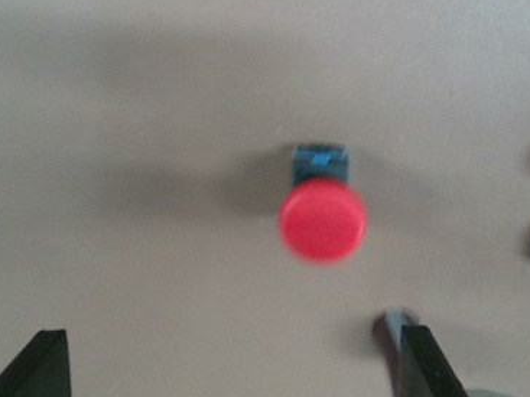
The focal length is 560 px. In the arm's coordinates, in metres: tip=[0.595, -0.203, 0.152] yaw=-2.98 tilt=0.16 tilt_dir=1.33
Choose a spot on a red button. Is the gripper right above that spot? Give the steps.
Red button: at (321, 217)
Going straight down, the gripper lands at: (272, 173)
Error right in the image ≈ 0.027 m
Error up in the image ≈ 0.005 m (measured in the arm's xy plane; from this camera angle, the point appears below the landing spot)
Image right, in the arm's axes = (cos(yaw), sin(yaw)) = (cos(-2.98), sin(-2.98)) = (-0.987, -0.161)
Image up, in the arm's axes = (-sin(yaw), cos(yaw)) = (0.161, -0.987)
Move = error right · image right + error up · image up = 0.027 · (-0.987, -0.161) + 0.005 · (0.161, -0.987) = (-0.026, -0.009) m
New position = tip + move = (0.595, -0.203) + (-0.026, -0.009) = (0.569, -0.212) m
Length of the move = √((-0.026)² + (-0.009)²) = 0.028 m
Lined up (within 0.02 m)? 0.028 ≥ 0.02, so no
